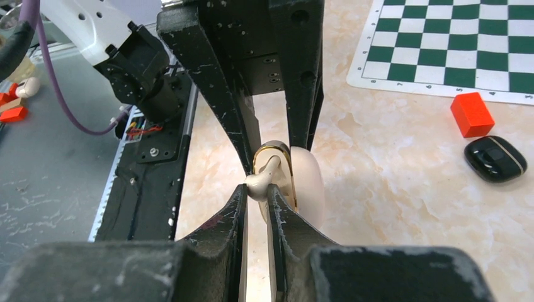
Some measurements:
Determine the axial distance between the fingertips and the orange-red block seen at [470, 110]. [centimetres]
It's 16.5 cm.
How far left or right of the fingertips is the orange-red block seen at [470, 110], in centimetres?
Around 24.6 cm right.
